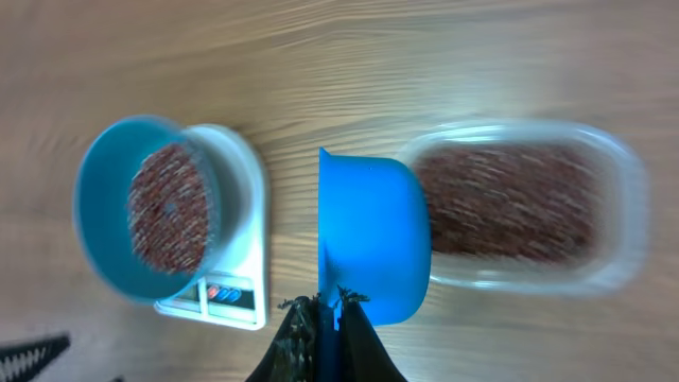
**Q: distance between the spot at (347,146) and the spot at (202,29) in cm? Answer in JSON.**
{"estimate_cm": 23.1}

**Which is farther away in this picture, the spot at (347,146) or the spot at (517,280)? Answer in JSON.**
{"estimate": "spot at (347,146)"}

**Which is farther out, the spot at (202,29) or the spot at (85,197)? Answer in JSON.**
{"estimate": "spot at (202,29)"}

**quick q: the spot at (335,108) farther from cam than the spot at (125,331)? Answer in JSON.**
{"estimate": false}

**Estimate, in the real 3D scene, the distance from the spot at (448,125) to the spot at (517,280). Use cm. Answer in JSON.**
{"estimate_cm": 15.2}

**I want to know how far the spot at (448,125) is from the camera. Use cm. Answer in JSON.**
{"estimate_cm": 31.9}

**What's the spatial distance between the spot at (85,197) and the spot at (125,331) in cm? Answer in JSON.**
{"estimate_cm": 22.3}

